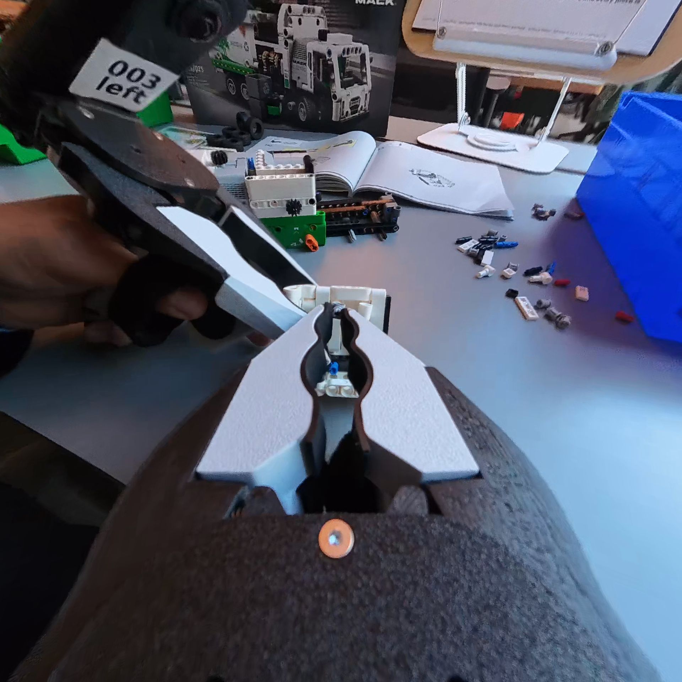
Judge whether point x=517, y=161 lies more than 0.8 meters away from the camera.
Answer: nope
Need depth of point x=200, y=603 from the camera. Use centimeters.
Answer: ~4.2 centimeters
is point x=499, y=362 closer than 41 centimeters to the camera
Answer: yep
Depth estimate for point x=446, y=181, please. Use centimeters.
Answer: ~38.4 centimeters
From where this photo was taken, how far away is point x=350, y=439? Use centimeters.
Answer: ~15.7 centimeters
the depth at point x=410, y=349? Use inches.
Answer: ~7.9 inches
